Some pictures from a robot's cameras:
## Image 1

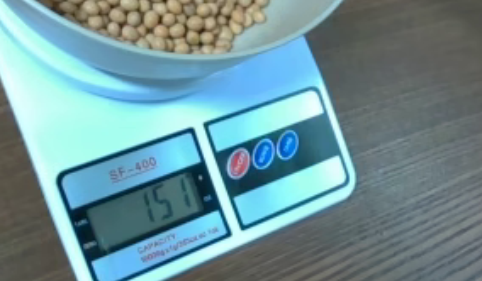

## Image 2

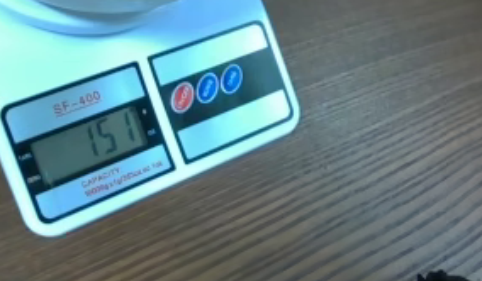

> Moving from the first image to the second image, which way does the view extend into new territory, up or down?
Down.
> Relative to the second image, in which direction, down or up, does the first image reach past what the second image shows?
Up.
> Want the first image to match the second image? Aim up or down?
Down.
